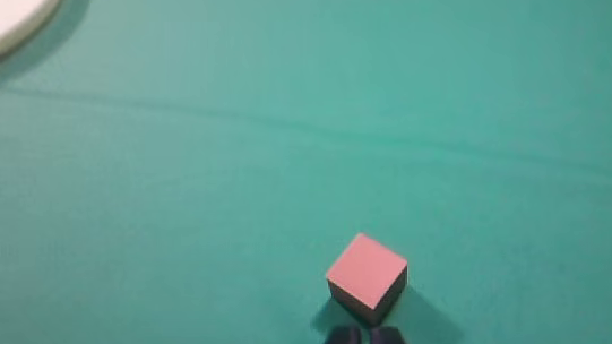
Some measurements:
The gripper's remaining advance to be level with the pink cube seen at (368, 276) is 13.8 centimetres.
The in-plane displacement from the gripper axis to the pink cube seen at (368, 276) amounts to 0.7 centimetres right and 7.7 centimetres down.
